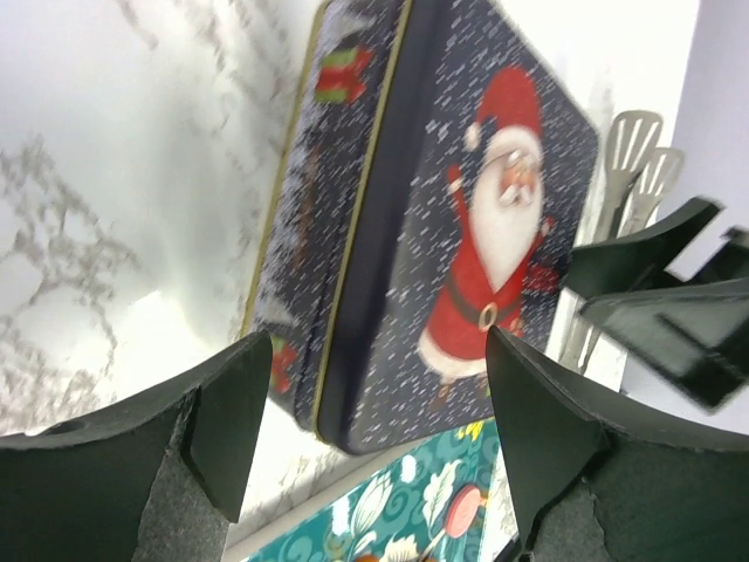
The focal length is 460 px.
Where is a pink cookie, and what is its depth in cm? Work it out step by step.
Location: (459, 509)
Opposite edges: (448, 533), (477, 487)
Size in the image = sqrt((477 - 448)^2 + (533 - 487)^2) = 54 px
True size: about 4.4 cm
Distance = focal length * true size / size in the image = 460 * 4.4 / 54 = 37.5 cm
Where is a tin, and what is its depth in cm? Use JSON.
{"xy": [468, 234], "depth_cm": 17.7}
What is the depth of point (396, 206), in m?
0.149
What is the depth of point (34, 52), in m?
0.124
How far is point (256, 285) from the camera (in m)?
0.194
